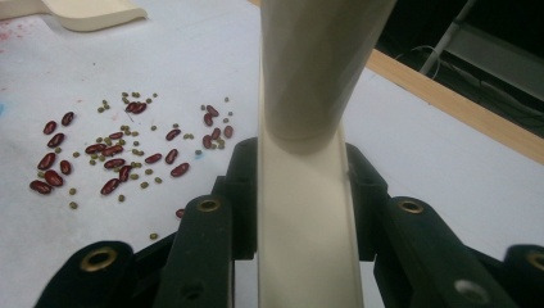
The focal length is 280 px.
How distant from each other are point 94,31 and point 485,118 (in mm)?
538

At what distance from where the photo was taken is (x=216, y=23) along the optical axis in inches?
16.09

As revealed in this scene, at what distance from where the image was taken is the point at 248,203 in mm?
79

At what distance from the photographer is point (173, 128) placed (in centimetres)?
27.2

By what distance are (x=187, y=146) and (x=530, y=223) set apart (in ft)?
1.089

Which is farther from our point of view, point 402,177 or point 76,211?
point 402,177

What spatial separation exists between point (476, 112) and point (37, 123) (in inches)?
20.62

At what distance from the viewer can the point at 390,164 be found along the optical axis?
284 millimetres

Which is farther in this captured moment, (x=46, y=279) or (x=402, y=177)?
(x=402, y=177)

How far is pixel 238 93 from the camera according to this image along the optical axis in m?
0.318

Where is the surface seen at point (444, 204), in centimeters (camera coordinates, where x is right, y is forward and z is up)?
(16.4, 26.2, -4.8)

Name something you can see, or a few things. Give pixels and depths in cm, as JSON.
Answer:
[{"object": "handle", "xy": [308, 212], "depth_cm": 7.9}]

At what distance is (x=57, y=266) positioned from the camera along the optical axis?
183mm

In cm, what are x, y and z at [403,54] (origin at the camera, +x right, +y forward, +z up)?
(77.8, 163.5, 58.5)

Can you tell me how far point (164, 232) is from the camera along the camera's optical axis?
20.7 centimetres

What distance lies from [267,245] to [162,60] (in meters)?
0.323

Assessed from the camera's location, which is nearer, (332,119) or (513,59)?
(332,119)

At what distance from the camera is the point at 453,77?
1.666 m
